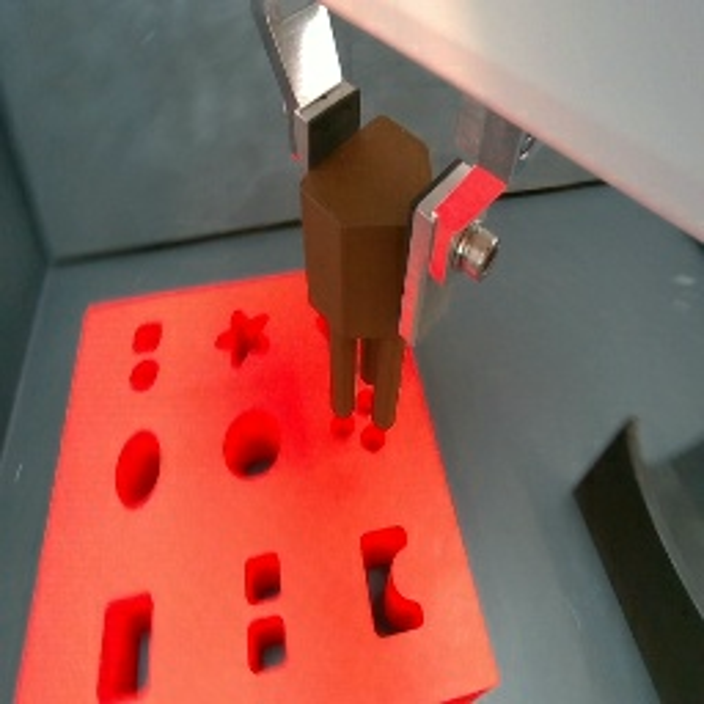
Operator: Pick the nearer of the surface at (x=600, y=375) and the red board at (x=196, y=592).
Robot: the red board at (x=196, y=592)
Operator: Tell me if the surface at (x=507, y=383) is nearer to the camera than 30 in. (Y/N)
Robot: Y
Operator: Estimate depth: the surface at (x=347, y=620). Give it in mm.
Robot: about 221 mm
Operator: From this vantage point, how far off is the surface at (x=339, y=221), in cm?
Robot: about 12.3 cm
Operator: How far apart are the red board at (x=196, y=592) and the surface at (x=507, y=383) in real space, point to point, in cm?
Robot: about 25.8 cm
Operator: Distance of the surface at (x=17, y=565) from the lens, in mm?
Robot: about 278 mm
